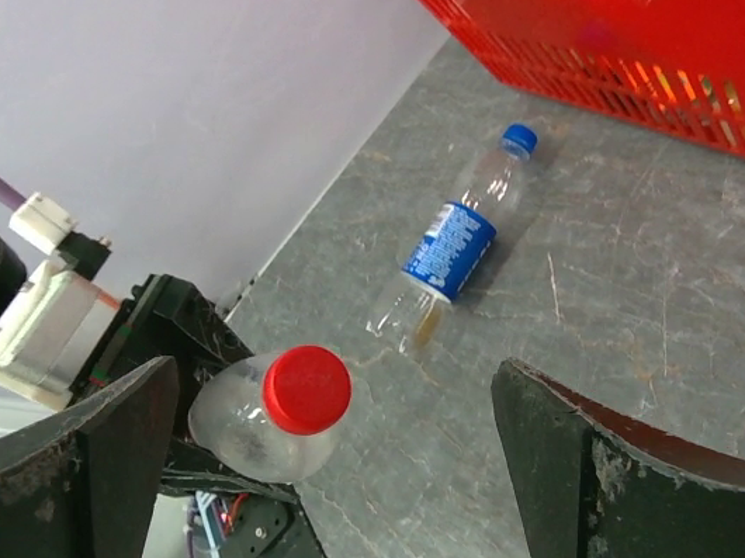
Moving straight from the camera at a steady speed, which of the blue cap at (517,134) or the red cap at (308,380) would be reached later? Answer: the blue cap
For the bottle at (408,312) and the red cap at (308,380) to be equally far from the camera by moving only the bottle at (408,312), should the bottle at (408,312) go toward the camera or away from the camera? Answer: toward the camera
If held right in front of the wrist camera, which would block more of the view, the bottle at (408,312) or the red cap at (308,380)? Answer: the bottle
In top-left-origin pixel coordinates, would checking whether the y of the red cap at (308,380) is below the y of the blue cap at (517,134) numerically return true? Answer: no
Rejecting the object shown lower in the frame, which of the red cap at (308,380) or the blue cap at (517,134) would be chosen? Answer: the blue cap
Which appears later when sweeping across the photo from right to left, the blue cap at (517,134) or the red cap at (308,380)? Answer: the red cap
